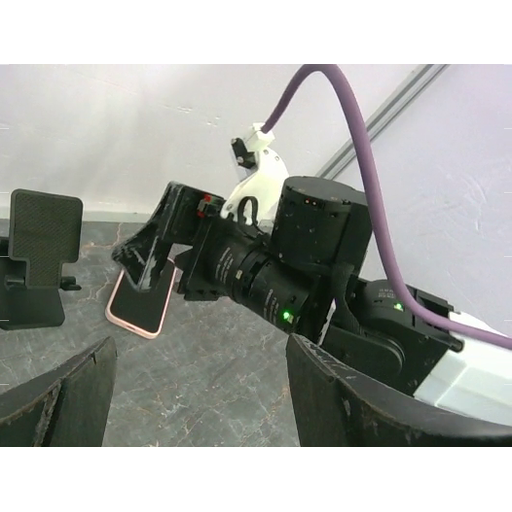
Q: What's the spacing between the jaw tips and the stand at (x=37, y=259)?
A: approx. 28.7 cm
